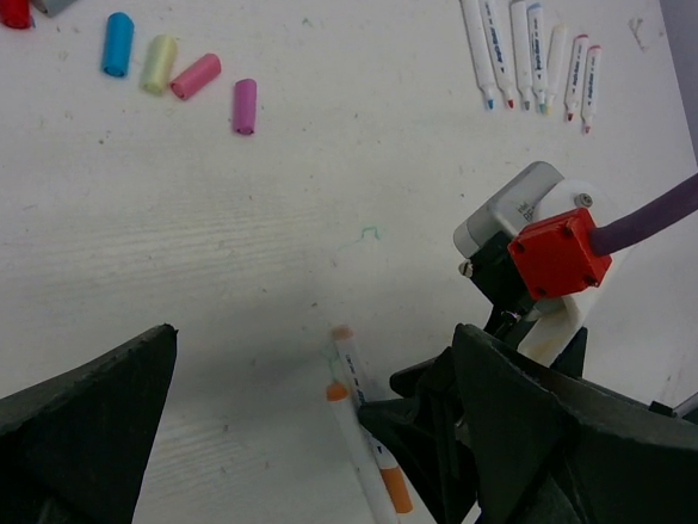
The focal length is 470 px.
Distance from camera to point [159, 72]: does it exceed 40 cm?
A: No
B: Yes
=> A: No
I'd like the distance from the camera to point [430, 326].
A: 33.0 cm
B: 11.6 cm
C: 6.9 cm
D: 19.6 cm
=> A: 33.0 cm
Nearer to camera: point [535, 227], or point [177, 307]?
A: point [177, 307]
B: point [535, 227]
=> B: point [535, 227]
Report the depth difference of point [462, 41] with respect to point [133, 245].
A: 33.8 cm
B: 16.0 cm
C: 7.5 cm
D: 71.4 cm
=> B: 16.0 cm
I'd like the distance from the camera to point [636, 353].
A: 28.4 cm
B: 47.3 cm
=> B: 47.3 cm
